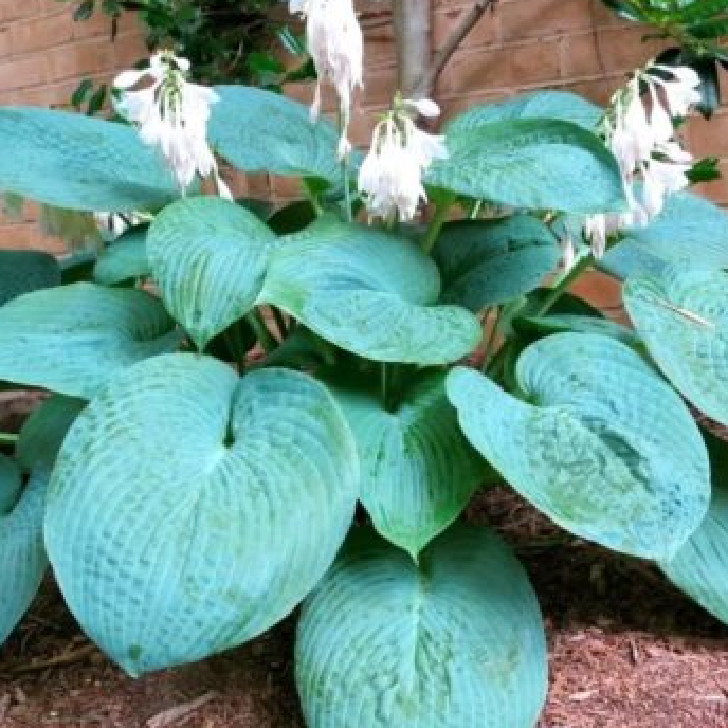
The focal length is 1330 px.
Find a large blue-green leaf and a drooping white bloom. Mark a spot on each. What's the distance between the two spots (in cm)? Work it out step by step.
Large blue-green leaf: pixel (197, 506), depth ~ 115.4 cm
Drooping white bloom: pixel (335, 15), depth ~ 136.1 cm
Gap in the image plane ~ 49.3 cm
Depth gap = 136.1 - 115.4 = 20.7 cm
Straight-line distance = sqrt(gap in the image plane**2 + depth gap**2) = sqrt(49.3**2 + 20.7**2) = 53.5 cm
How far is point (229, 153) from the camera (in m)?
1.530
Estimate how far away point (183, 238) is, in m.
1.346
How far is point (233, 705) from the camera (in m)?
1.321
